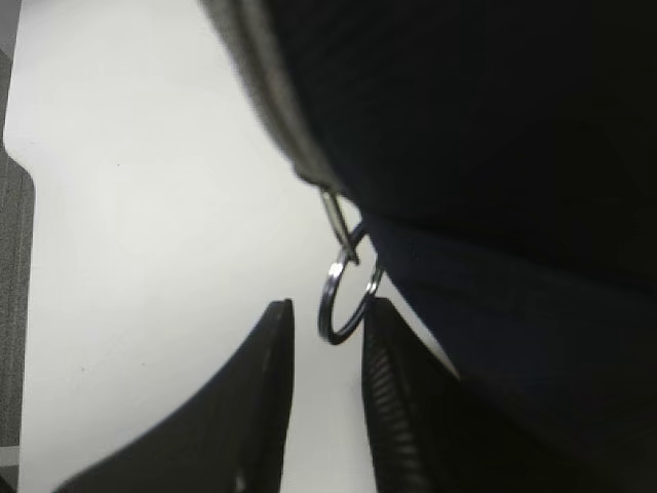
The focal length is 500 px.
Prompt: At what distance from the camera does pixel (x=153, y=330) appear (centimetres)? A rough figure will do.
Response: The z-distance from the camera to pixel (x=153, y=330) is 20 cm.

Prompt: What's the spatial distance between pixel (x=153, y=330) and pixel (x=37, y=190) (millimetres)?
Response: The distance separating pixel (x=153, y=330) and pixel (x=37, y=190) is roughly 125 mm.

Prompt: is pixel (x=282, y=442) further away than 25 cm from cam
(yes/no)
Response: no

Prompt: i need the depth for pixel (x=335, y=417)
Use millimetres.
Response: The range from the camera to pixel (x=335, y=417) is 157 mm.

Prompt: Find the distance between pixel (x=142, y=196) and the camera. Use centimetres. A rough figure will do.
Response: From the viewpoint of this photo, pixel (x=142, y=196) is 24 cm away.

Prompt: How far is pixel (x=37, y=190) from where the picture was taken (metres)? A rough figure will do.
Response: Along the camera's viewing axis, pixel (x=37, y=190) is 0.27 m out.

